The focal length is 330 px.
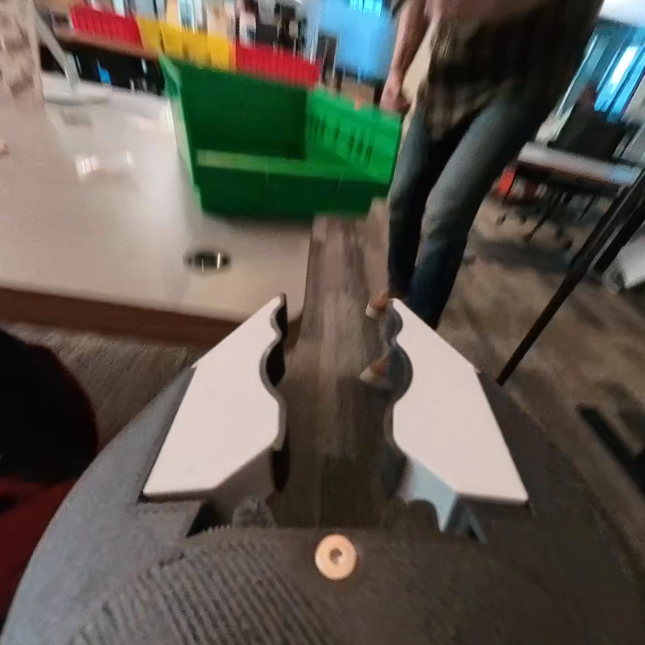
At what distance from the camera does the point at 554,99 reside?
833mm

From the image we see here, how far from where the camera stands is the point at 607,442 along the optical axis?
3.717 feet

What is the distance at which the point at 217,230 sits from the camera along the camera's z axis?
0.30 metres

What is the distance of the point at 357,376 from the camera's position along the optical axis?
122.9cm

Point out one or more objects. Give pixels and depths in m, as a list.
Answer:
- white tabletop (72, 211): 0.281 m

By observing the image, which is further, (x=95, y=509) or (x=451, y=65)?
(x=451, y=65)

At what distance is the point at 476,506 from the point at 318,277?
1.73 m

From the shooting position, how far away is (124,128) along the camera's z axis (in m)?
0.52

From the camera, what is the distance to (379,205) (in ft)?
9.69

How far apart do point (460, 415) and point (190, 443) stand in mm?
61

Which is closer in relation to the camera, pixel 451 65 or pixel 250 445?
pixel 250 445

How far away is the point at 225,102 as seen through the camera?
500 millimetres

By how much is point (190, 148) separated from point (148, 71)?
2.09m

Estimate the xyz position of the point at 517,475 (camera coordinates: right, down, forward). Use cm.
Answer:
(3.9, 3.0, 6.3)

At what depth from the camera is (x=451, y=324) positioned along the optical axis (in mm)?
1627

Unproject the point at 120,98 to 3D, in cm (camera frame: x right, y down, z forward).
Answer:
(-41.2, -45.8, 71.1)

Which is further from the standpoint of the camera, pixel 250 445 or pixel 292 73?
pixel 292 73

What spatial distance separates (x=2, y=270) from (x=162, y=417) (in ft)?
0.67
